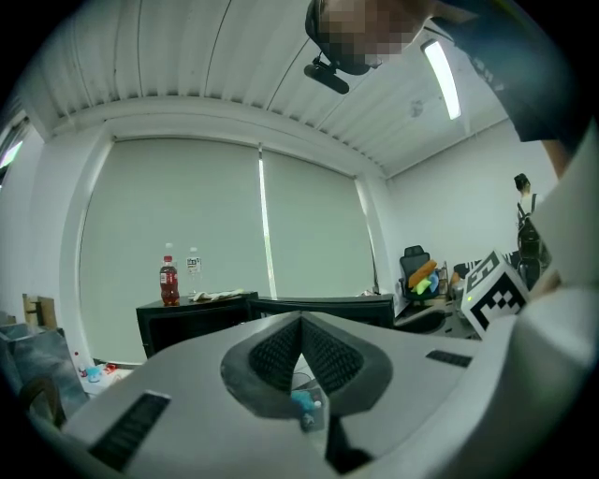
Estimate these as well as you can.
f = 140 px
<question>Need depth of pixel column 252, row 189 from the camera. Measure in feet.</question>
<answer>about 4.4 feet</answer>
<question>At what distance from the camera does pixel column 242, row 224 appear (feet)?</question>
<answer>about 4.0 feet</answer>
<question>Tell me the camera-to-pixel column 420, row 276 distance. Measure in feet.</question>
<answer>about 5.5 feet</answer>
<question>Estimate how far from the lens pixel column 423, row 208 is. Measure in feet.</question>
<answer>about 7.1 feet</answer>
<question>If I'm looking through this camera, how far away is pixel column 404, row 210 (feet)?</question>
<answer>about 8.0 feet</answer>
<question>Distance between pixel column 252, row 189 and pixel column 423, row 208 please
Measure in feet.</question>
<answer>about 9.9 feet</answer>
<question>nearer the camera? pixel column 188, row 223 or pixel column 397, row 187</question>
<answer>pixel column 188, row 223</answer>
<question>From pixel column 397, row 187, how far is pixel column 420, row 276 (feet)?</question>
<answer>about 6.4 feet</answer>
